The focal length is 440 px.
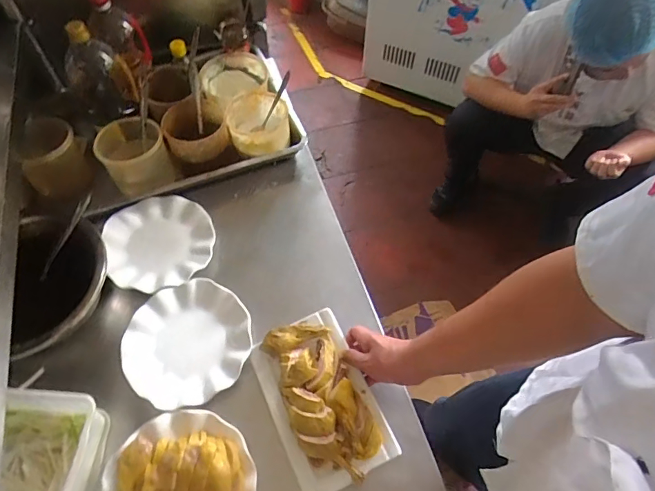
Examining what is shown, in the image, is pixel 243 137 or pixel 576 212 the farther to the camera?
pixel 576 212

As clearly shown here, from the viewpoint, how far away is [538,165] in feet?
5.65

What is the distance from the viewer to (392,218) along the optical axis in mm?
1832

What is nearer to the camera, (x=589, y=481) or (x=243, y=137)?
(x=589, y=481)

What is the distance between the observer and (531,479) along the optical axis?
51.6 centimetres

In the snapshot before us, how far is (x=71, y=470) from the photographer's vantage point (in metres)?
0.60

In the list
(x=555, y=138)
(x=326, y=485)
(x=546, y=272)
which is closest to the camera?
(x=546, y=272)

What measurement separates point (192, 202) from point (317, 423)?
1.607 feet

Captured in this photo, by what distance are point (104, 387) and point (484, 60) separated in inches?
56.92

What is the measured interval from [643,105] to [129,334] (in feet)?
5.20

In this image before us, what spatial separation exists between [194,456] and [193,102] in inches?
25.72

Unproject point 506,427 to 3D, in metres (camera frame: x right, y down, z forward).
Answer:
(0.241, 0.246, 0.611)

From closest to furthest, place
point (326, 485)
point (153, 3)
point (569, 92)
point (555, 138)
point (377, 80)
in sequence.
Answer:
1. point (326, 485)
2. point (153, 3)
3. point (569, 92)
4. point (555, 138)
5. point (377, 80)

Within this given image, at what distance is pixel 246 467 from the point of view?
628mm

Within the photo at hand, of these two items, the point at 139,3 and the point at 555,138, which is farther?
the point at 555,138

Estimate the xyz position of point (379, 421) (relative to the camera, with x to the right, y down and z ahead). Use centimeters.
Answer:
(7.5, 25.9, 65.7)

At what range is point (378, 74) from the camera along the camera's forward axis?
2131 millimetres

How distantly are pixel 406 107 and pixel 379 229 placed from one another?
76.3 centimetres

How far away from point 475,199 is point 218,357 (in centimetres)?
143.0

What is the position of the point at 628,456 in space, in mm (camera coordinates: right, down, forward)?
(198, 139, 302)

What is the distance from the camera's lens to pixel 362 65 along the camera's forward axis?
2.20 m

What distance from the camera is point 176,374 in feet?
2.33

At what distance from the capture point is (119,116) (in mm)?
861
